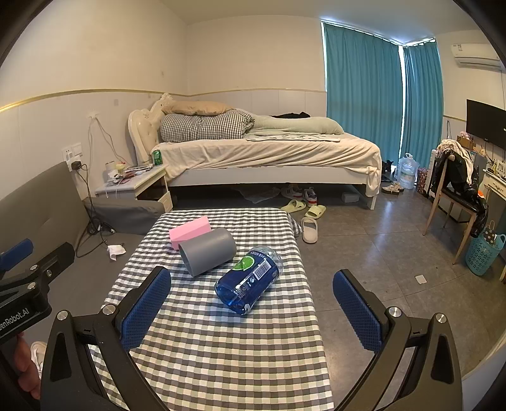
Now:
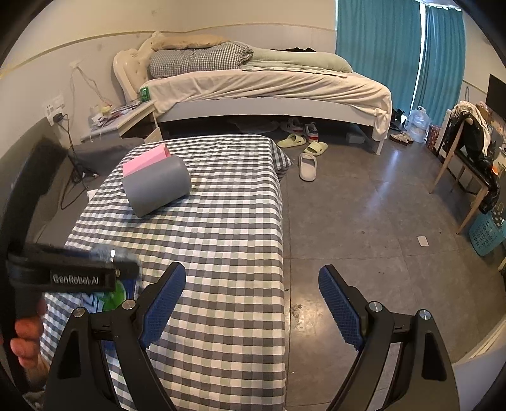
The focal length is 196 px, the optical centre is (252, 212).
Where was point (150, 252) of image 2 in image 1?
[209, 303]
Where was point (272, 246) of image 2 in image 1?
[305, 293]
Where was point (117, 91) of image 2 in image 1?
[130, 150]
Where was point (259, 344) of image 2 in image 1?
[309, 357]
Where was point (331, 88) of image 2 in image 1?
[327, 154]
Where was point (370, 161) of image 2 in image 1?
[365, 217]
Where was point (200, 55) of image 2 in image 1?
[208, 123]
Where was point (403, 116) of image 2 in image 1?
[393, 166]
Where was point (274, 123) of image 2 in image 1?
[275, 189]
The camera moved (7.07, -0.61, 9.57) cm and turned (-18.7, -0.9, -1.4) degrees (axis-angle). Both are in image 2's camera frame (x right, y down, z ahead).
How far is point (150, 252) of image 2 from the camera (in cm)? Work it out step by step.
Same point in image 1: (209, 303)
Lens distortion: too large to triangulate
Depth ≈ 23.9 cm
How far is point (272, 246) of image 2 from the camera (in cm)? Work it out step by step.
Same point in image 1: (305, 293)
Lens distortion: too large to triangulate
Depth ≈ 24.3 cm
